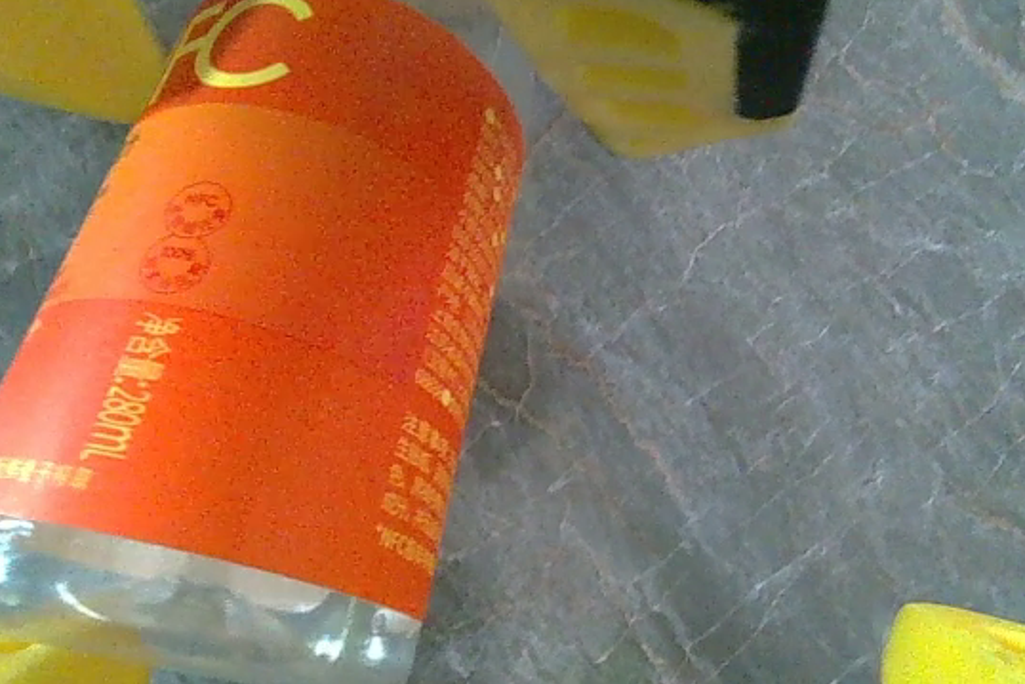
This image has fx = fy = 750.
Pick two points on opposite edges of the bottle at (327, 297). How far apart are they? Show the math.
Physical size ≈ 5.4 cm
Edge pixels: (74, 242), (484, 332)
Apparent size = √((484 − 74)² + (332 − 242)²) = 420 px
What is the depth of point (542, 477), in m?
0.141
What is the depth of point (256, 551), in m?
0.077
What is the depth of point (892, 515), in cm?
14.8
